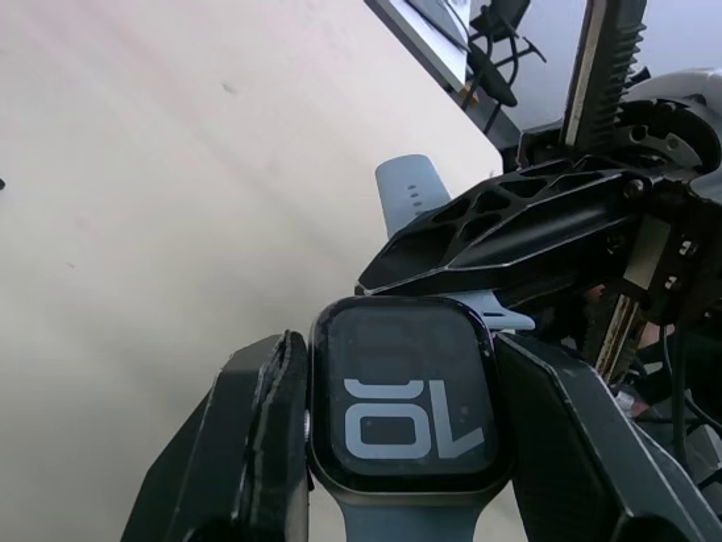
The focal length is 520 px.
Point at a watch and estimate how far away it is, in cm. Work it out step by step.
Position in the image: (407, 442)
Edges: (311, 464), (511, 464)
Span in pixels = 511 − 311 = 200 px
Actual span ≈ 3.2 cm
Depth = focal length × actual span ÷ span in pixels = 520 × 3.2 ÷ 200 = 8.3 cm
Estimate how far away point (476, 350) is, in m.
0.094
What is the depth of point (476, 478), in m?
0.079
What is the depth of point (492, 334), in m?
0.105
